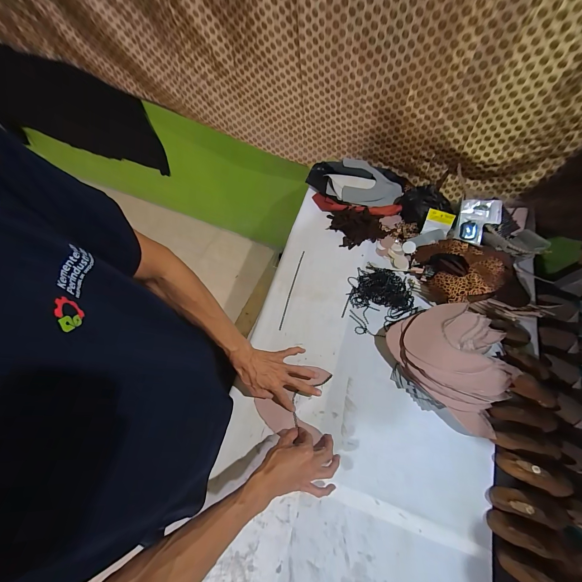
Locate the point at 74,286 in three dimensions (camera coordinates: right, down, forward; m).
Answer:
(-0.176, -0.004, 0.210)

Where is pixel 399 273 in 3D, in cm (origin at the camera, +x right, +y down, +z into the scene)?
(30.3, -4.9, 72.0)

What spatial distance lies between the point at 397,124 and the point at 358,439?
82.9 cm

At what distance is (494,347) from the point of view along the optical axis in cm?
57.8

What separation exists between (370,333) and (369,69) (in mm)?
666

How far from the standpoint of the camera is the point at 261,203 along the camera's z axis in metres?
1.433

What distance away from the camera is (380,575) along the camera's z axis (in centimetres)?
47.0

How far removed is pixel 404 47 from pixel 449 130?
231 millimetres

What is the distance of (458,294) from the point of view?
643 mm

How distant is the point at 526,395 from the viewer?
0.581 metres

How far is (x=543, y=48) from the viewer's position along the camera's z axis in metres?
0.508

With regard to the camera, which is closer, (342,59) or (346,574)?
(346,574)

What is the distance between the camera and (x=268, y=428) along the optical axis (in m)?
0.560

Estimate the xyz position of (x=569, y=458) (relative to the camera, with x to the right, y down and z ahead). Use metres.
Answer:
(0.633, 0.379, 0.586)

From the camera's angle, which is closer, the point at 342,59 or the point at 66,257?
the point at 66,257

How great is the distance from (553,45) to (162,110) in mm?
1235

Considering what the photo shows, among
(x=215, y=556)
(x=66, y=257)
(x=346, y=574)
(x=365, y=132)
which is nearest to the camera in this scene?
(x=66, y=257)

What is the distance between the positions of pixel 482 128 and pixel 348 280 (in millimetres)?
513

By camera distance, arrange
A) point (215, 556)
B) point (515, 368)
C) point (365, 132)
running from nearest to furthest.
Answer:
1. point (215, 556)
2. point (515, 368)
3. point (365, 132)

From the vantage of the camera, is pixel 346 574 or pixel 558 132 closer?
pixel 346 574

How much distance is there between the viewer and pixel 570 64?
20.20 inches

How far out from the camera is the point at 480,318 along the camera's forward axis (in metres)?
0.582

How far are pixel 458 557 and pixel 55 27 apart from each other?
6.358ft
